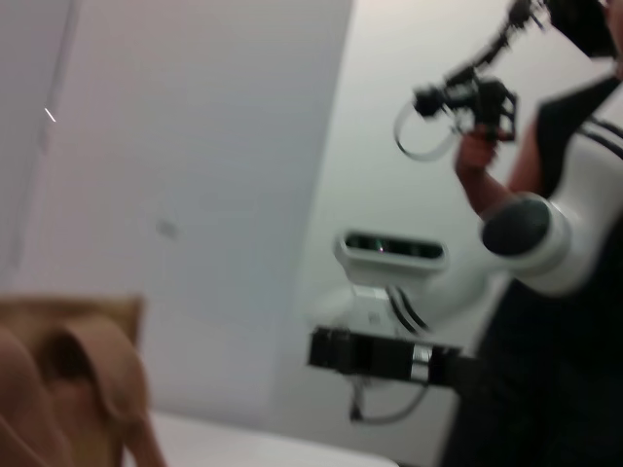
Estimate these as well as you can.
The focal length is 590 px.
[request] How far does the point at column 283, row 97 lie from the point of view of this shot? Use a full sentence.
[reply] The distance between the lens and the point at column 283, row 97 is 91.0cm.
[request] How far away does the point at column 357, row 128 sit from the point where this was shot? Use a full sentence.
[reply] Relative to the camera, the point at column 357, row 128 sits at a depth of 168.4cm.
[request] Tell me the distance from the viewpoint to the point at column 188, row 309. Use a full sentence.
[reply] Along the camera's viewing axis, the point at column 188, row 309 is 89.7cm out.
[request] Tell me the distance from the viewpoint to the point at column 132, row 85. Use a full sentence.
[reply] The camera is separated from the point at column 132, row 85 by 90.8cm.
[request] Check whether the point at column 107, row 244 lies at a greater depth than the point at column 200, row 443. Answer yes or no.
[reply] yes
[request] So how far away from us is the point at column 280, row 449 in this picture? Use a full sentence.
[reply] The camera sees the point at column 280, row 449 at a depth of 79.4cm.
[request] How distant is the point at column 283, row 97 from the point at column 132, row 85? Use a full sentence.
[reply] The Euclidean distance from the point at column 132, row 85 to the point at column 283, row 97 measures 23.0cm.
